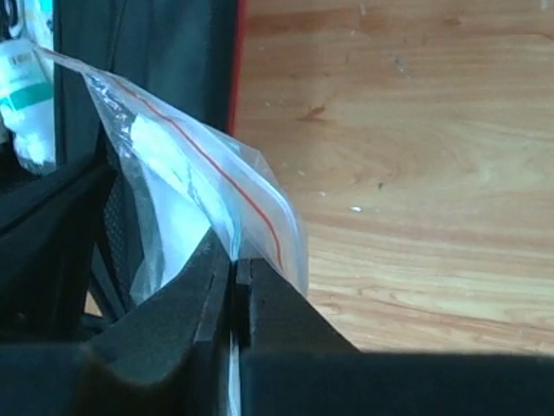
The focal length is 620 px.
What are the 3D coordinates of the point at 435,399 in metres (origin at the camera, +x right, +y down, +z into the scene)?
(0.008, 0.010, 0.033)

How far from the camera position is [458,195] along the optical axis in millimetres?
393

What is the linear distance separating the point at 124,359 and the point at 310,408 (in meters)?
0.046

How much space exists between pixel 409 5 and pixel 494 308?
20.0 cm

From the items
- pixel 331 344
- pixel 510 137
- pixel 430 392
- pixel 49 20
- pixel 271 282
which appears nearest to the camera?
pixel 430 392

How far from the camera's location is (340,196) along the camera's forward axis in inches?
17.17

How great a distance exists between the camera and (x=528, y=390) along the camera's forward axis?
0.033 metres

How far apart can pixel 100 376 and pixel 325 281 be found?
0.431 m

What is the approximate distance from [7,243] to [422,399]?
0.215 m

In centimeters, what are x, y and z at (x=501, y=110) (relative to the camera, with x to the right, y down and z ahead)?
(13.2, -5.8, 36.3)

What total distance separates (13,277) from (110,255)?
0.300 ft

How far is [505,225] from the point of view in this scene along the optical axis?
385 mm

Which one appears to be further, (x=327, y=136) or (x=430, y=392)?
(x=327, y=136)

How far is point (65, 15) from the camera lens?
1.172 ft

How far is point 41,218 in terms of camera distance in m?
0.237

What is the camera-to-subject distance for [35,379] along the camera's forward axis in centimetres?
3.3

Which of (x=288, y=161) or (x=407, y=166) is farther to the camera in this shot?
(x=288, y=161)

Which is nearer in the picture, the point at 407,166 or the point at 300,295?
the point at 300,295

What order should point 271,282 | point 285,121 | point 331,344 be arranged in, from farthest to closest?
point 285,121 > point 271,282 > point 331,344

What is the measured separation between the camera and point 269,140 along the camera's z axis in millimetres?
449

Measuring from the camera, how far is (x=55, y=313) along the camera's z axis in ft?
0.805

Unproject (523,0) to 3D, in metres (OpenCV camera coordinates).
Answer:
(0.137, -0.115, 0.337)

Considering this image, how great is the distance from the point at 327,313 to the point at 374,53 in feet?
0.645
